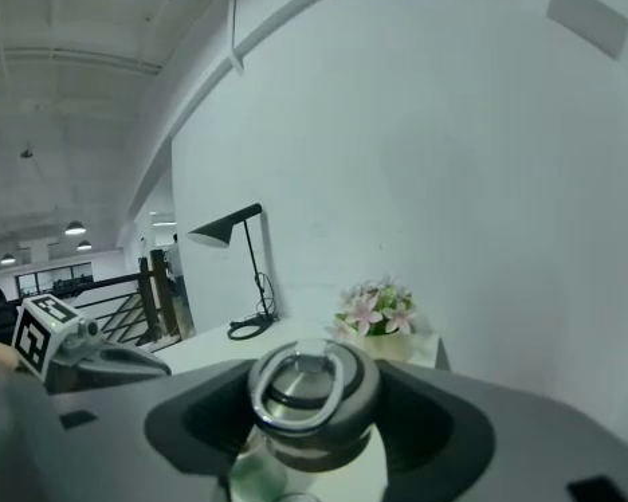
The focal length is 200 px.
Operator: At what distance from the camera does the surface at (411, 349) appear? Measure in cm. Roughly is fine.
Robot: 43 cm, roughly.
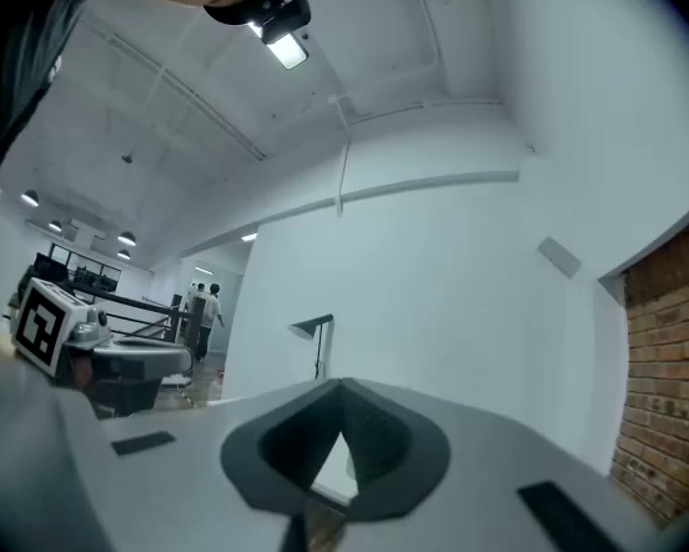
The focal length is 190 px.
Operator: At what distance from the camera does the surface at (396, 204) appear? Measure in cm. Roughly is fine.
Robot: 124 cm, roughly.
